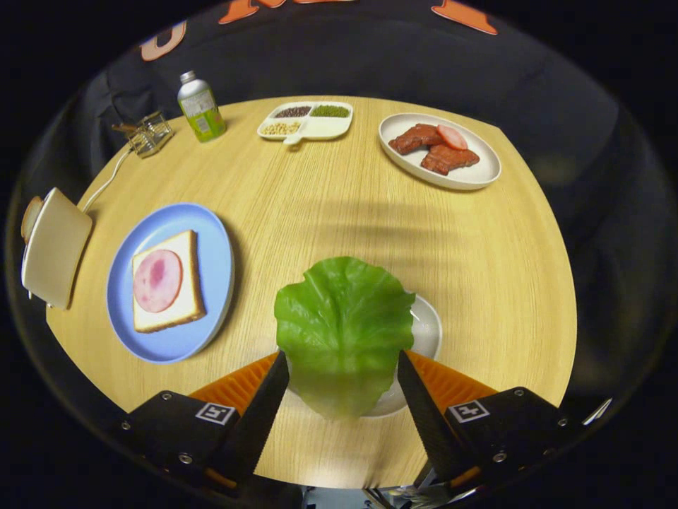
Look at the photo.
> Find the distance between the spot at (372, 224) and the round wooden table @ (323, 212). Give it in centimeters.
The segment joining the spot at (372, 224) and the round wooden table @ (323, 212) has a length of 5.8 cm.
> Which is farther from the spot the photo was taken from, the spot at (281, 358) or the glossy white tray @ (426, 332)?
When the spot at (281, 358) and the glossy white tray @ (426, 332) are compared by camera distance, the farther is the glossy white tray @ (426, 332).
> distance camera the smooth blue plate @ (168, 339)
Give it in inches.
The camera sees the smooth blue plate @ (168, 339) at a depth of 7.5 in.
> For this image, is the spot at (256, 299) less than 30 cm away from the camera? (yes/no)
yes
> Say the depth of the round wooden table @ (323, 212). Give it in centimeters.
From where the picture was taken, the round wooden table @ (323, 212) is about 26.0 cm away.
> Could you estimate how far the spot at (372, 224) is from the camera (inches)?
Along the camera's viewing axis, the spot at (372, 224) is 9.9 in out.
